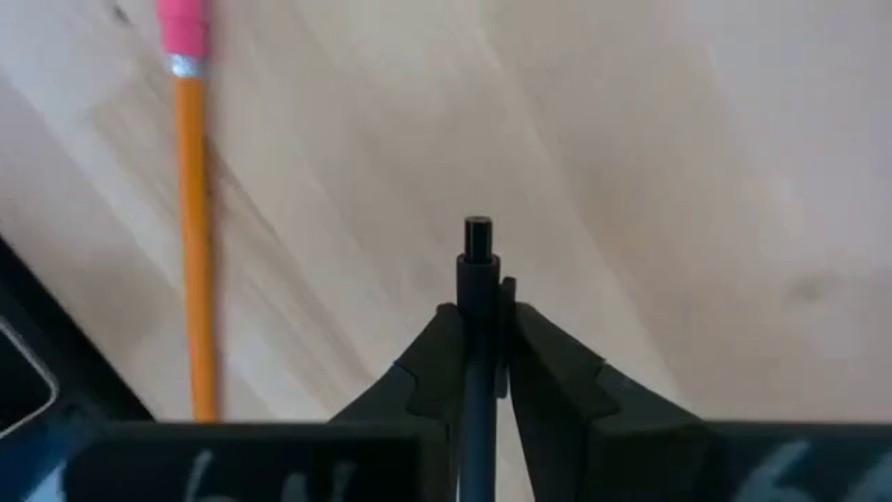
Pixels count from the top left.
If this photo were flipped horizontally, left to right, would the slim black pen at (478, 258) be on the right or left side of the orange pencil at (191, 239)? Left
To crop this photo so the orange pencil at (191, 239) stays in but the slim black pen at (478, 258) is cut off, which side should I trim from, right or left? Right
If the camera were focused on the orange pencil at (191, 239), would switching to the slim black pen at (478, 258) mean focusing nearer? Yes
